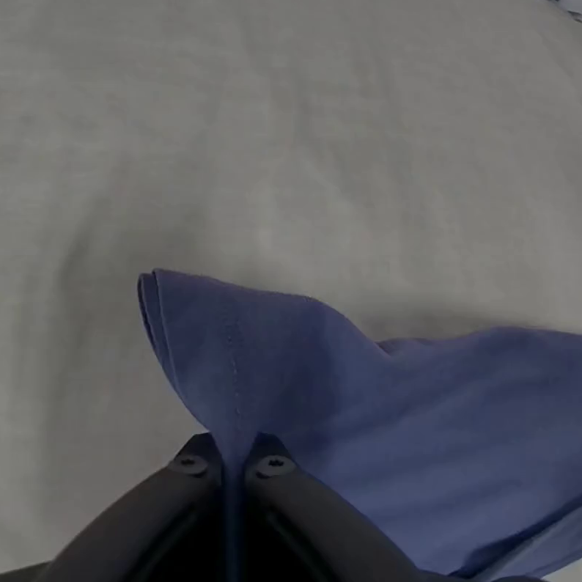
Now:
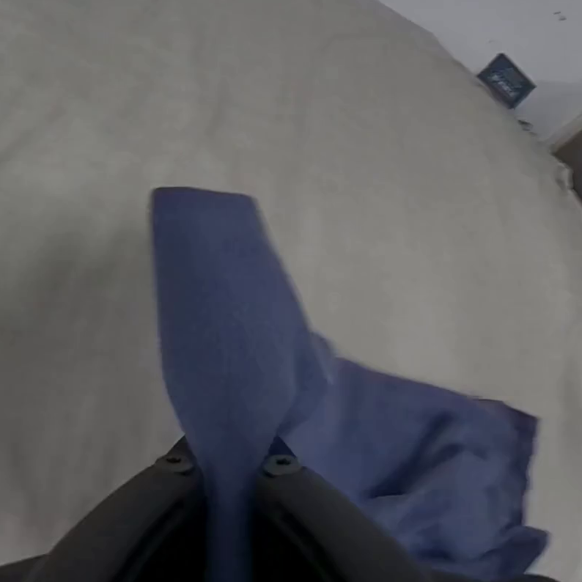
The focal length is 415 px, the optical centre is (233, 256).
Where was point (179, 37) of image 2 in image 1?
[224, 24]
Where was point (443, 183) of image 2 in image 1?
[537, 111]
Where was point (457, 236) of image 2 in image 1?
[567, 169]
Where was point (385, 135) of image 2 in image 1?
[469, 73]
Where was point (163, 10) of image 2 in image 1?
out of view
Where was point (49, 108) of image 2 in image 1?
[112, 161]
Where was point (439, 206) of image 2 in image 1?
[542, 140]
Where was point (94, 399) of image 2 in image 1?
hidden
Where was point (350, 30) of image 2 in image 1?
out of view
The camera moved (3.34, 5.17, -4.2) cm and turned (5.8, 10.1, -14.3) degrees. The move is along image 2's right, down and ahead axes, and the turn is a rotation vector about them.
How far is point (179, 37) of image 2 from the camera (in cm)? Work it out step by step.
Same point in image 1: (224, 24)
Lens distortion: too large to triangulate
Estimated depth ≈ 37.4 cm
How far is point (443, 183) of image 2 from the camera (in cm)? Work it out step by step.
Same point in image 1: (537, 111)
Lens distortion: too large to triangulate
Estimated depth ≈ 49.5 cm
